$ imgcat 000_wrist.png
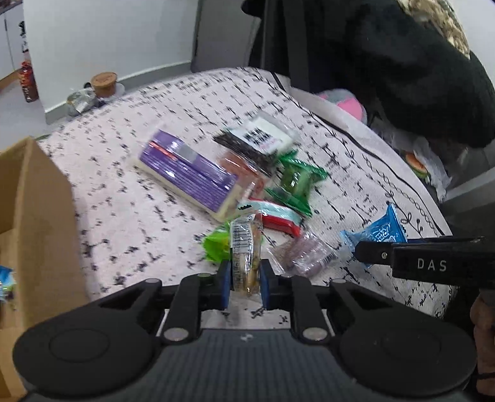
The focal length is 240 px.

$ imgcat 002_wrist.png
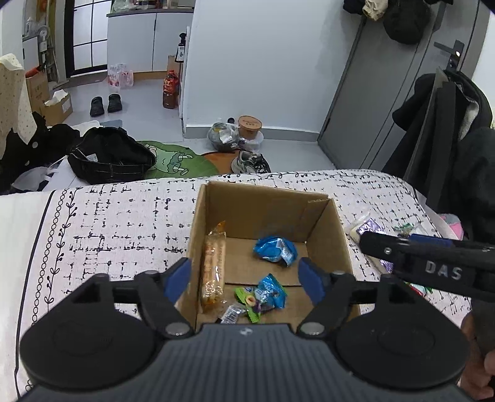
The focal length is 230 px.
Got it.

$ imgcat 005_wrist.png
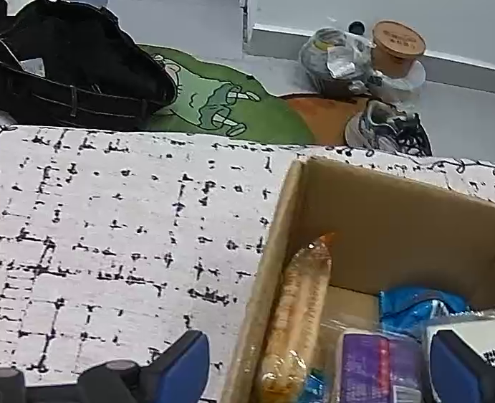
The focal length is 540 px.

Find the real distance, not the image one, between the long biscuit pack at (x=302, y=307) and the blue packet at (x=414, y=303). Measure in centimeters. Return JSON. {"result_cm": 6.9}
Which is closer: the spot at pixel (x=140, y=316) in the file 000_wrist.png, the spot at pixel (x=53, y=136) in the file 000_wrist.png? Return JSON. {"result": "spot at pixel (x=140, y=316) in the file 000_wrist.png"}
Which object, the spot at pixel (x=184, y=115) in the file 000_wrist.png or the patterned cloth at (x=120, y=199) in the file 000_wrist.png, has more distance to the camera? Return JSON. {"result": "spot at pixel (x=184, y=115) in the file 000_wrist.png"}
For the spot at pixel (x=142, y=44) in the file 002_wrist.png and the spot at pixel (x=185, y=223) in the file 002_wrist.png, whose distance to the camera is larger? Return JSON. {"result": "spot at pixel (x=142, y=44) in the file 002_wrist.png"}
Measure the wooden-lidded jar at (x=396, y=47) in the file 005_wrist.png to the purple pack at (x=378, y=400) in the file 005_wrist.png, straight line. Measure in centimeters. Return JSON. {"result_cm": 109.6}
